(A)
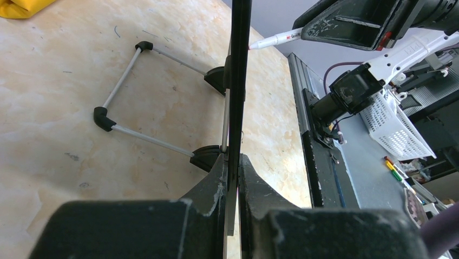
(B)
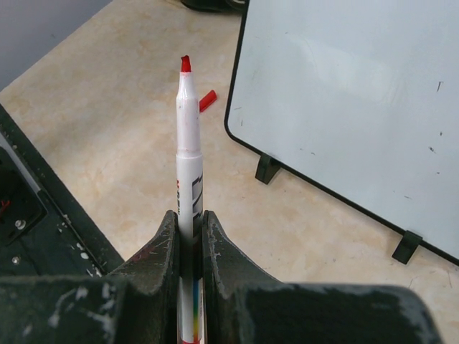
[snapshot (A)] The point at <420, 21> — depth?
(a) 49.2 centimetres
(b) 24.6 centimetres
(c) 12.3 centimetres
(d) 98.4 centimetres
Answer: b
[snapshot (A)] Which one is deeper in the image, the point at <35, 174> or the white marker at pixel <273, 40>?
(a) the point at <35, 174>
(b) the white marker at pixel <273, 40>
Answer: b
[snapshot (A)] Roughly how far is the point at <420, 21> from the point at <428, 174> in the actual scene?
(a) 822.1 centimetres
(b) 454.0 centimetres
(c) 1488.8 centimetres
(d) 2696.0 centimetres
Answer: b
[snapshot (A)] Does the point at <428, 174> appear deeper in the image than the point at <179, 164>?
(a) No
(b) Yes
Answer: b
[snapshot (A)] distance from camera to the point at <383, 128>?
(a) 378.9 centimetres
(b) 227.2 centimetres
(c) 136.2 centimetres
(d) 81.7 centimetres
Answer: d
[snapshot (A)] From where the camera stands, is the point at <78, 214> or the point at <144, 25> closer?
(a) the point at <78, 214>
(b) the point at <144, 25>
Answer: a
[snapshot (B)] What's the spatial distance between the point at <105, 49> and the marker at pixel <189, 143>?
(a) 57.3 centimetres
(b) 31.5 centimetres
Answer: a
